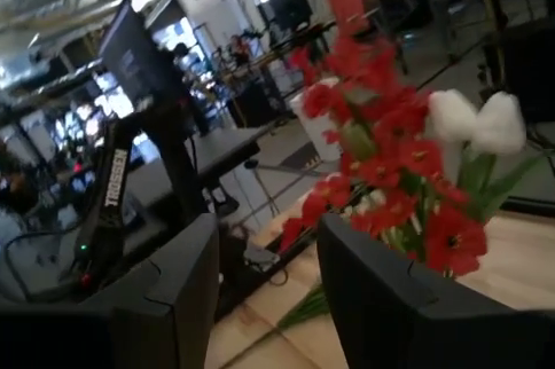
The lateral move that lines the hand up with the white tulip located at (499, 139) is 18 centimeters right.
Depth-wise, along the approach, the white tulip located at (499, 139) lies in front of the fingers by 16 centimeters.
